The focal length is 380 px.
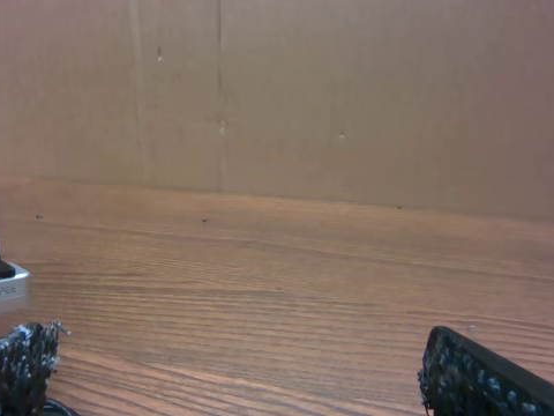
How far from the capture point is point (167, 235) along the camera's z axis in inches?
20.07

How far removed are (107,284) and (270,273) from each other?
7.28 inches

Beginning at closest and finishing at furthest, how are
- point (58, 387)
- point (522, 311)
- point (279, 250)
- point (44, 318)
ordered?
point (58, 387) < point (44, 318) < point (522, 311) < point (279, 250)

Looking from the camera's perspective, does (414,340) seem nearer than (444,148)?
Yes

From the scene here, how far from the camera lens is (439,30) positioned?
522 mm

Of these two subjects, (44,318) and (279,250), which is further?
(279,250)

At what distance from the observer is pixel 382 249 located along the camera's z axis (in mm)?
499

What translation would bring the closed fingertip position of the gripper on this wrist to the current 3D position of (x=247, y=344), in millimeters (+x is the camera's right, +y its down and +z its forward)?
(-18, 89, 243)

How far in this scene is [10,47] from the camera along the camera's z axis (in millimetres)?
598

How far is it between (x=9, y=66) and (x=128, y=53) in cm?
23.0

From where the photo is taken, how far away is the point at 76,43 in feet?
1.911

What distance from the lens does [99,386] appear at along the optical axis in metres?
0.287

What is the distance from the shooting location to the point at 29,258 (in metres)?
0.441

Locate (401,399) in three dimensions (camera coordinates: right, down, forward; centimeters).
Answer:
(9.5, 14.8, 29.8)

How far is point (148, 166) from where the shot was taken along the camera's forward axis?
0.650 meters

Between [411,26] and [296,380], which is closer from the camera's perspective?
[296,380]

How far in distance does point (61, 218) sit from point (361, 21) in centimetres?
52.1

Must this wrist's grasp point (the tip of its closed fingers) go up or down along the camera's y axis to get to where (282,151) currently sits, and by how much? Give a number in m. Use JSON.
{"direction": "up", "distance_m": 0.125}

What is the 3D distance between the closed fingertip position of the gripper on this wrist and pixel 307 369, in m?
0.248

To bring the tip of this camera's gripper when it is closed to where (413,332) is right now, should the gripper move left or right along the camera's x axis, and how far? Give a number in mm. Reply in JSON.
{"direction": "right", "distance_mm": 136}

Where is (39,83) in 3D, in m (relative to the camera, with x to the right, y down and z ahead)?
(-0.413, -0.217, 0.616)

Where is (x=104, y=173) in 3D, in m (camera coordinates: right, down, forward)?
(-0.319, -0.063, 0.667)

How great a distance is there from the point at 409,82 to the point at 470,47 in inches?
3.34

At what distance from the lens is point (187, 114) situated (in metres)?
0.607

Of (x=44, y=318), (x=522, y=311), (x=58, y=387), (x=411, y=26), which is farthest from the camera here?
(x=411, y=26)

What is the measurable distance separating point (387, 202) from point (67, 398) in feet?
1.669

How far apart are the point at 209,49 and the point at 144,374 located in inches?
18.18
